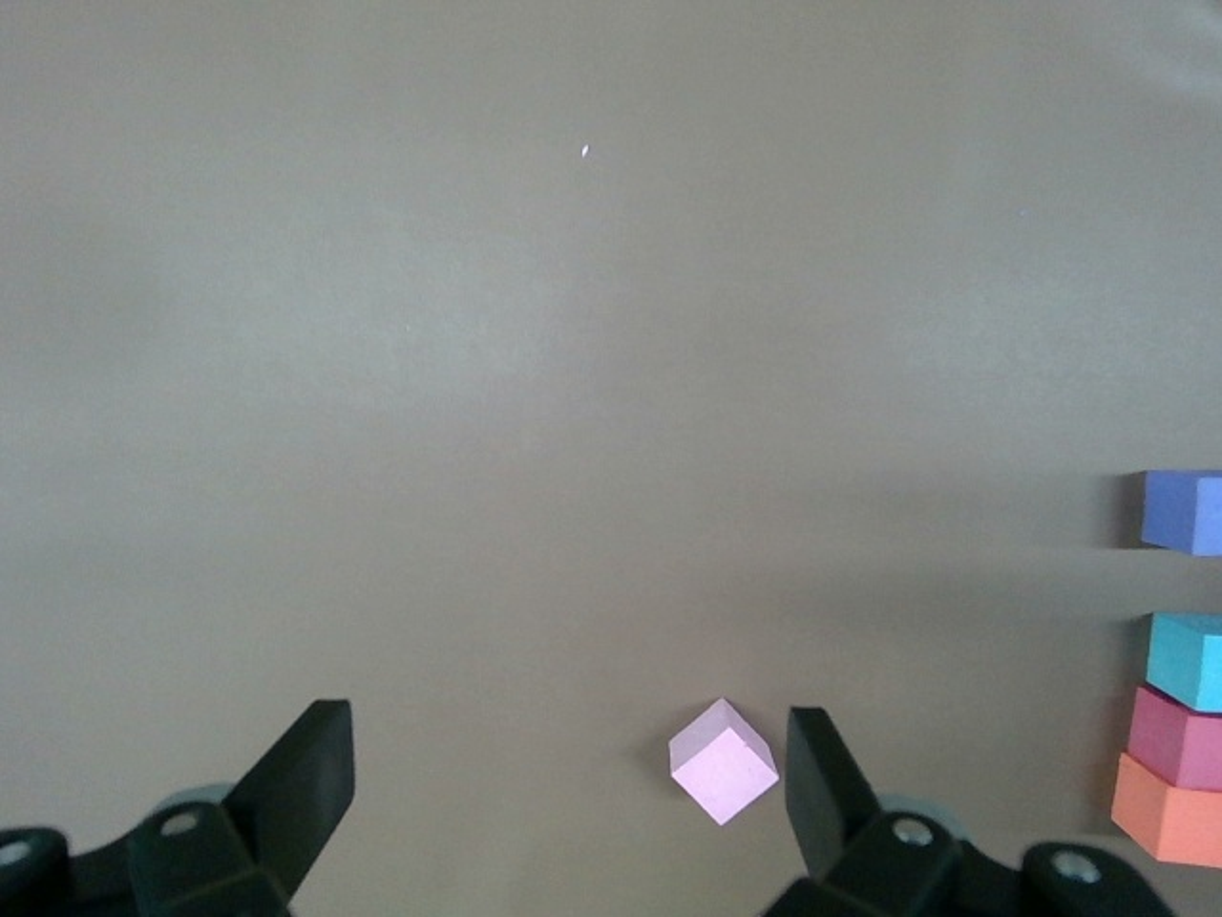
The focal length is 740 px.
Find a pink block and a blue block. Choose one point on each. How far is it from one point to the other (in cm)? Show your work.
Pink block: pixel (722, 765), depth: about 58.9 cm
Blue block: pixel (1186, 640), depth: about 57.7 cm
Difference across the image: about 37.8 cm
Depth difference = 58.9 - 57.7 = 1.2 cm
Total distance = sqrt(difference across the image^2 + depth difference^2) = sqrt(37.8^2 + 1.2^2) = 37.8 cm
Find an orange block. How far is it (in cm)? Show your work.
Location: (1169, 820)
Edges: (1152, 855), (1180, 790)
Size in pixels = sqrt((1180 - 1152)^2 + (855 - 790)^2) = 71 px
Actual size: about 5.8 cm
Distance from the camera = focal length * actual size / size in pixels = 740 * 5.8 / 71 = 60.5 cm
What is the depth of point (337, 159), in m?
0.614
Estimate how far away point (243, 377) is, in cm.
63.7
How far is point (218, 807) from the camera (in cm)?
11.1
